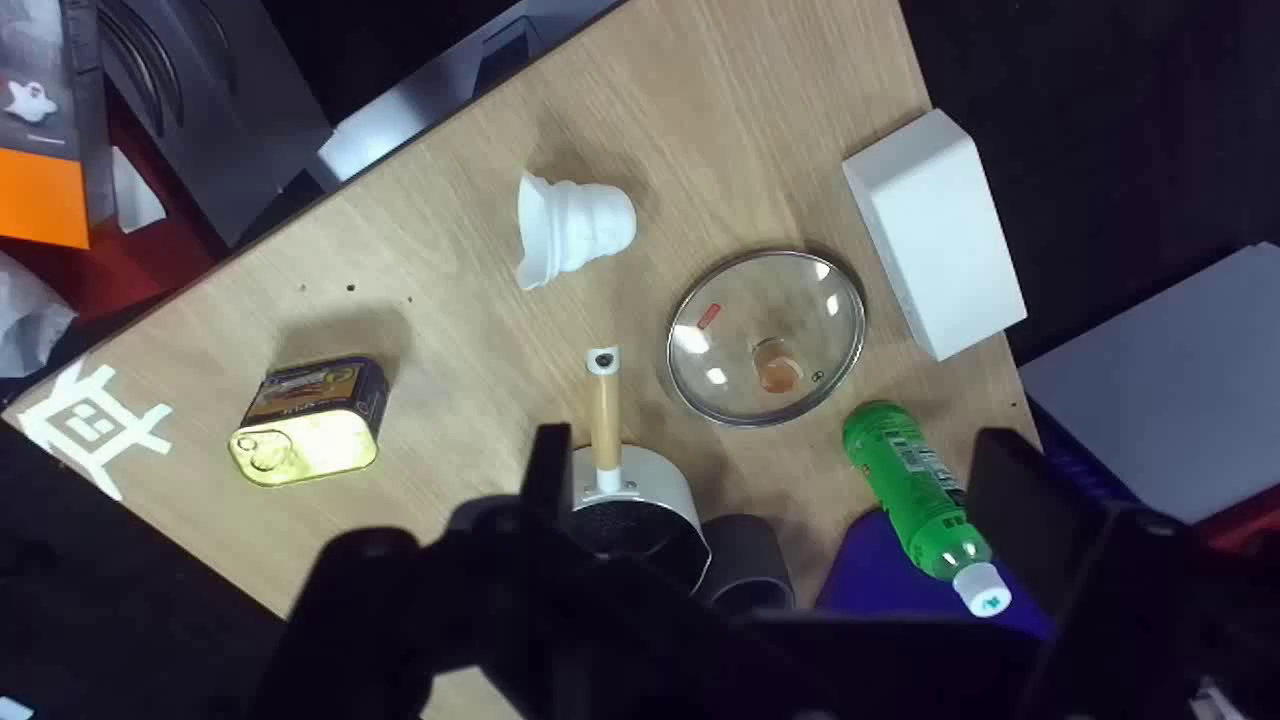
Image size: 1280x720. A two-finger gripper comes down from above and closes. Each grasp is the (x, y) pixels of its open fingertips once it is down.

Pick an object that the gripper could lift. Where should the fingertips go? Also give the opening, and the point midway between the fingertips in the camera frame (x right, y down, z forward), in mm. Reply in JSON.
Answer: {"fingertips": [[578, 450], [632, 429]], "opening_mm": 48, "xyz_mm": [-28, 63, 604]}

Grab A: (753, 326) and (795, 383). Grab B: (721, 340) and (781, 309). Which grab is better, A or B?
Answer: A

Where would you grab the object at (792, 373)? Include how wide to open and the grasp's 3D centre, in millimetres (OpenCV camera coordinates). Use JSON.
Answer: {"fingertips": [[742, 374], [799, 342]], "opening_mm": 54, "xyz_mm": [110, -4, 616]}

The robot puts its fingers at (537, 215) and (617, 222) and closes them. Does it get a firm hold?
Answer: No

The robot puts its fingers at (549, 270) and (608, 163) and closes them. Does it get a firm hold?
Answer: No

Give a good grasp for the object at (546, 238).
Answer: [[514, 214], [637, 232]]

